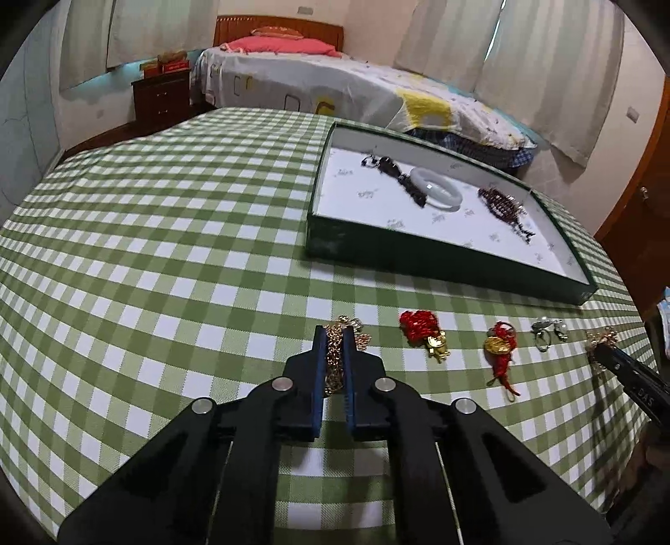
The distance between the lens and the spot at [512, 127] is 111 cm.
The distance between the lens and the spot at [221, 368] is 12 cm.
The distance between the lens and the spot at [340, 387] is 12 cm.
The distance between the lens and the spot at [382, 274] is 18 cm.
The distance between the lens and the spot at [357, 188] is 25 cm.
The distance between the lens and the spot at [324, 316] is 15 cm.
